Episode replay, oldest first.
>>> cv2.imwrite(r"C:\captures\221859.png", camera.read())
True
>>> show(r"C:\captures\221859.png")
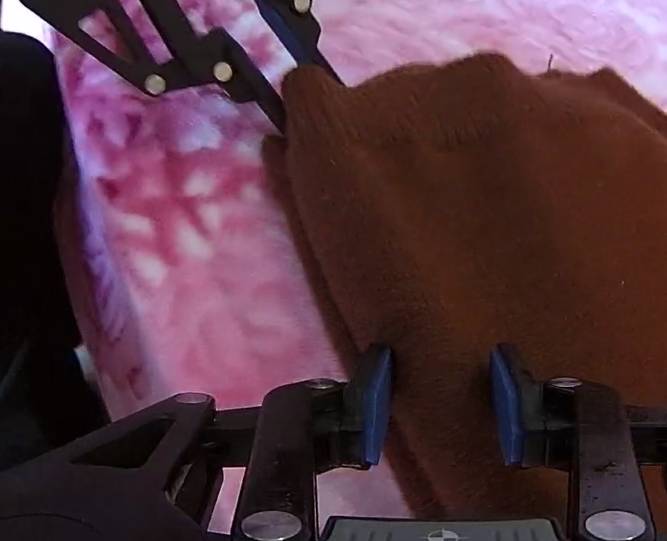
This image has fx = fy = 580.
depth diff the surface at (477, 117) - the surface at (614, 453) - 6.1 inches
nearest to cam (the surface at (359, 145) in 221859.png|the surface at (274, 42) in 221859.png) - the surface at (359, 145) in 221859.png
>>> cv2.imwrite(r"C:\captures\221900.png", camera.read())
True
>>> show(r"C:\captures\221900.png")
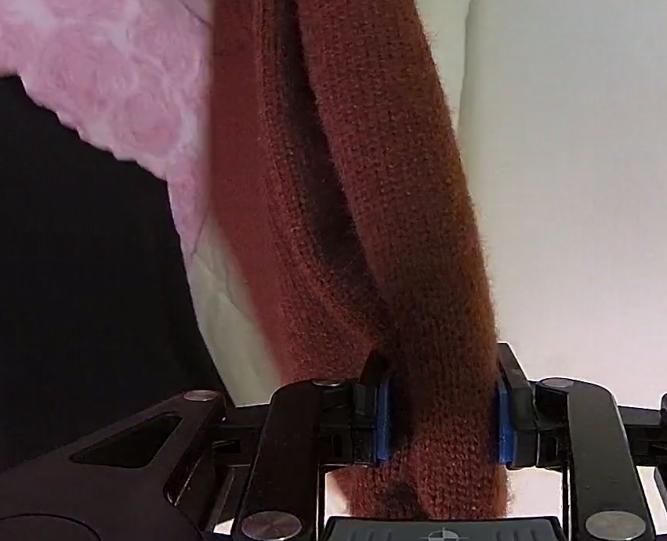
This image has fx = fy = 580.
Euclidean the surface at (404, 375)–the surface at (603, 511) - 2.2 inches
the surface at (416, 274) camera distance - 4.3 inches
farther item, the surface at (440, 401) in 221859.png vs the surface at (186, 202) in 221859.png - the surface at (186, 202) in 221859.png
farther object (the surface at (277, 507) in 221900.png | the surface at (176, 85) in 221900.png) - the surface at (176, 85) in 221900.png
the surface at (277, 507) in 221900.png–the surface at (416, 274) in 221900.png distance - 2.2 inches
